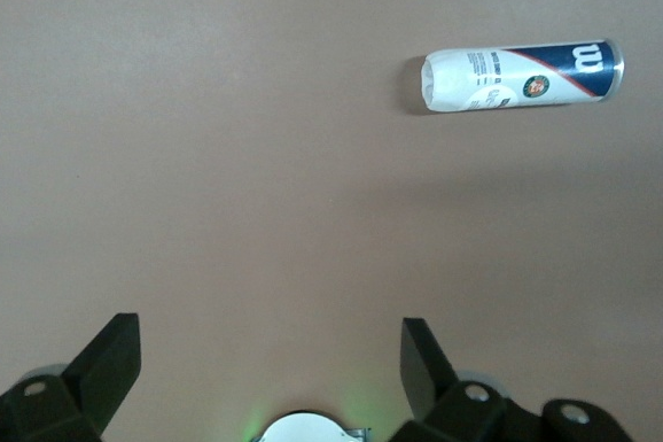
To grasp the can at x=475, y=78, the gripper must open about 0.070 m.
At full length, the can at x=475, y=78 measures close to 0.226 m.
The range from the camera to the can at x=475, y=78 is 0.511 m.
